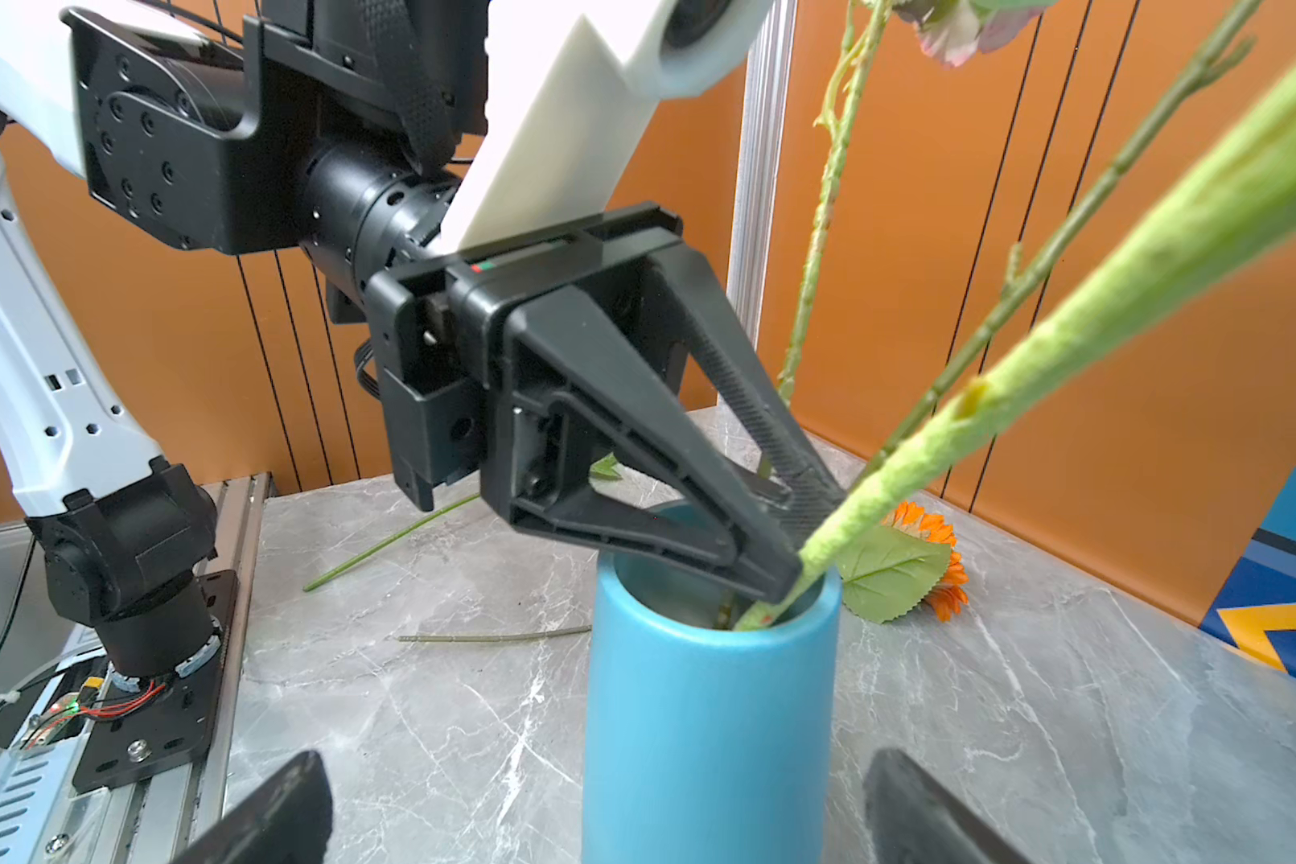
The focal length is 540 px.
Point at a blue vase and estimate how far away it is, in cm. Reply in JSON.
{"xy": [709, 705], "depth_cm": 13.8}
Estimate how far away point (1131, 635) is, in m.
0.44
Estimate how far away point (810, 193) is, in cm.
75.5
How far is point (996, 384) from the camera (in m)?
0.07
